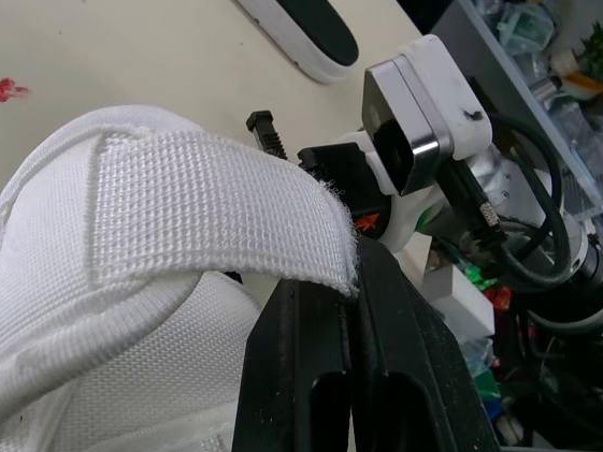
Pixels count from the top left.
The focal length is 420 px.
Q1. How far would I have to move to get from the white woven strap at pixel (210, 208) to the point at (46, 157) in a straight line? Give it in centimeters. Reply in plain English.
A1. Straight-line distance, the white woven strap at pixel (210, 208) to the point at (46, 157): 4.6 cm.

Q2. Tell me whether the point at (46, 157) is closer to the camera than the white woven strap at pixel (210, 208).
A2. no

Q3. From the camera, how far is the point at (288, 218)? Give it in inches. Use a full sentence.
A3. The z-distance from the camera to the point at (288, 218) is 2.7 in.

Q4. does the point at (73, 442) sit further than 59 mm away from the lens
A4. yes

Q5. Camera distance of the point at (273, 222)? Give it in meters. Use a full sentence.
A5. From where the picture was taken, the point at (273, 222) is about 0.065 m away.

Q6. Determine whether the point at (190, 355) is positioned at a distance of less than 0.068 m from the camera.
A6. no

